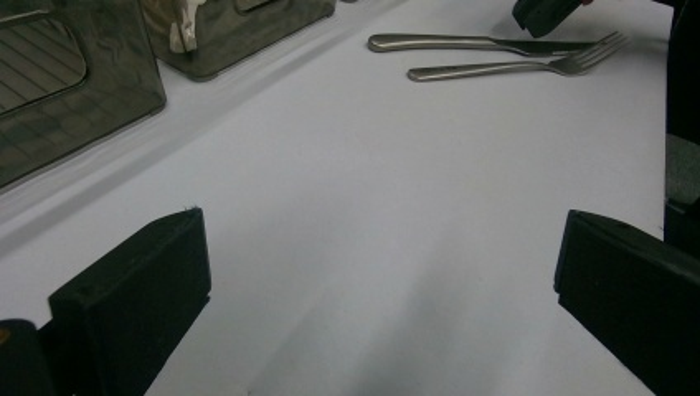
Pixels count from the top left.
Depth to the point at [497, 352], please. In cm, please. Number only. 14.0
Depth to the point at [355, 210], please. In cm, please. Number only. 17.4
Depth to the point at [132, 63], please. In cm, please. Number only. 17.1
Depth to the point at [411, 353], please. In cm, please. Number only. 13.5
